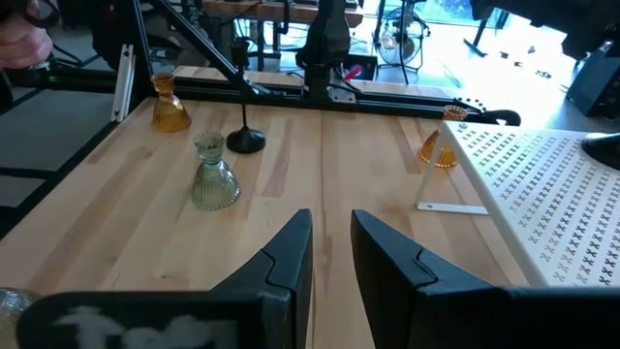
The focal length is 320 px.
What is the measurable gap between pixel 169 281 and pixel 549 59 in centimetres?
484.7

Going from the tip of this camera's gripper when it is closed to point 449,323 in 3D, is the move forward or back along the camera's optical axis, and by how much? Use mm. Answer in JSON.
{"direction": "back", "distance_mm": 60}

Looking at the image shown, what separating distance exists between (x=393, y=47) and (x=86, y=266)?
11.901 ft

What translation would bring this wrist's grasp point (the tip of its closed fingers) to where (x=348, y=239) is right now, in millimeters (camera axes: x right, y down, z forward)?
(40, 67, 294)

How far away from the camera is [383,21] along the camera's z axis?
3.665m

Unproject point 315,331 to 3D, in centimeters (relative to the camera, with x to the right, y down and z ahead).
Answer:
(0.7, 15.6, 31.0)

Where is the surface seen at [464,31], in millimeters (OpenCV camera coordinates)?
(2298, -2082, 4596)

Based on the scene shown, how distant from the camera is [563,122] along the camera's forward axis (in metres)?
2.665

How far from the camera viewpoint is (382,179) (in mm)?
504

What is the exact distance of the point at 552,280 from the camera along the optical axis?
20.8cm

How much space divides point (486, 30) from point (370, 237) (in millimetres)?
5418

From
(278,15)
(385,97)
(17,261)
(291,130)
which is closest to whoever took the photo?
(17,261)

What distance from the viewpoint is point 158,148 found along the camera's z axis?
1.727 feet

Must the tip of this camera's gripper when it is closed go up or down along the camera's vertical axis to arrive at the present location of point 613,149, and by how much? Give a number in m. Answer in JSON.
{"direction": "up", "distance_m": 0.043}

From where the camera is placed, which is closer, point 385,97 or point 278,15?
point 385,97

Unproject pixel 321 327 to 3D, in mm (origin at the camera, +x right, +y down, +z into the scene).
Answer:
(13, 154, 312)

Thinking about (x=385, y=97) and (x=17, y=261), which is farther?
(x=385, y=97)

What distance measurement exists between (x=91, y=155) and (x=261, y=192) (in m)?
0.285

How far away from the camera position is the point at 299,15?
1.519 metres

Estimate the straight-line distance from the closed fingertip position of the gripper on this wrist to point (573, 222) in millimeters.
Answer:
255

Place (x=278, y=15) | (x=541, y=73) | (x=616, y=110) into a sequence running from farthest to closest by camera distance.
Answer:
(x=541, y=73), (x=616, y=110), (x=278, y=15)

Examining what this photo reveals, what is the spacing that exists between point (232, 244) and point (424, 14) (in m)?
4.987

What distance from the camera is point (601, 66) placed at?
2786mm

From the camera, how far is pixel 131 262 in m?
0.352

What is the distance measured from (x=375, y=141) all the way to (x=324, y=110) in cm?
14.5

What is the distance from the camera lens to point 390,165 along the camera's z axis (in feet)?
1.764

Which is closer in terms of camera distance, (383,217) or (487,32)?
(383,217)
